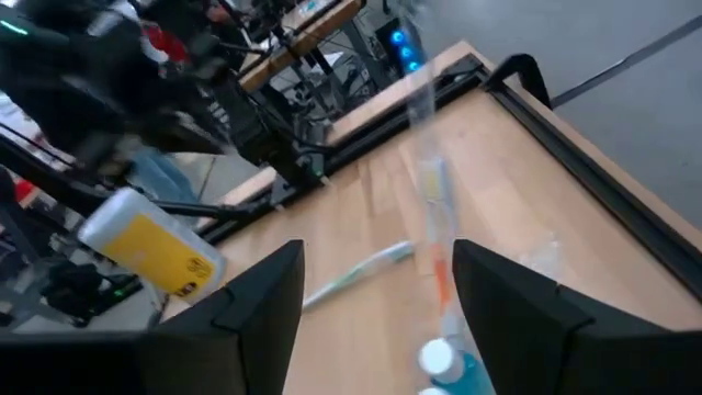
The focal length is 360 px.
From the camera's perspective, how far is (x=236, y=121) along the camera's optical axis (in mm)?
587

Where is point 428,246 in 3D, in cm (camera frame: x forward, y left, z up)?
(42.1, -9.3, -6.0)

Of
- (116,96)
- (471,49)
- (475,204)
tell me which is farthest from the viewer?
(471,49)

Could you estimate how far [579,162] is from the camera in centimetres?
36.2

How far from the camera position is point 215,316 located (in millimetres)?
60

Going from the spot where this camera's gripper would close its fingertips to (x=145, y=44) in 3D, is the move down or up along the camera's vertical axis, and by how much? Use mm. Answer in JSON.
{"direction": "up", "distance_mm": 159}

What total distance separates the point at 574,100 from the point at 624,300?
165.1 centimetres

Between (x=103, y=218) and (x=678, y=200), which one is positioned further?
(x=678, y=200)

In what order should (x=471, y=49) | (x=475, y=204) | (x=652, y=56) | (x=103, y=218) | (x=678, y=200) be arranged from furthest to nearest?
(x=652, y=56), (x=678, y=200), (x=471, y=49), (x=103, y=218), (x=475, y=204)

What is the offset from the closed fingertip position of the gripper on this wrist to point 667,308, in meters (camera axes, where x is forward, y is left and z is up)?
(0.145, -0.219, -0.063)

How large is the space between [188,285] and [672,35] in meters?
2.09

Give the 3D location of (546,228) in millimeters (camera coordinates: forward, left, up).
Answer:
(349, -195, -33)

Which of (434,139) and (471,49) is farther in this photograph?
(471,49)

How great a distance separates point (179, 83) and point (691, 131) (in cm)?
160.4

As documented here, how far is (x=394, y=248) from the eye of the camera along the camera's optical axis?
0.44 m

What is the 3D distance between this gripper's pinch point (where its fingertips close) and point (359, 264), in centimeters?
36.1

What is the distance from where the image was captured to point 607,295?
0.28 m

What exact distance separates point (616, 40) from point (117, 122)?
2.17 metres

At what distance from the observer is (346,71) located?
9.561 ft

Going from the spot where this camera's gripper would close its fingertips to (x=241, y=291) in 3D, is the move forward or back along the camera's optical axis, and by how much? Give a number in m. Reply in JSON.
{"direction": "back", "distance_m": 0.039}

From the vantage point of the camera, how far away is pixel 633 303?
268 millimetres

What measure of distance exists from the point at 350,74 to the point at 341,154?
2319 millimetres

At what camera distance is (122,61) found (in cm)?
31.7

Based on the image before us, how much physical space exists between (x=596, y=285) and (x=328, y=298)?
0.957ft

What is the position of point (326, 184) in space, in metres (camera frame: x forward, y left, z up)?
(0.652, 0.042, 0.019)

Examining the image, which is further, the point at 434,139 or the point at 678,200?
the point at 678,200

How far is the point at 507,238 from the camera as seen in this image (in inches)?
14.43
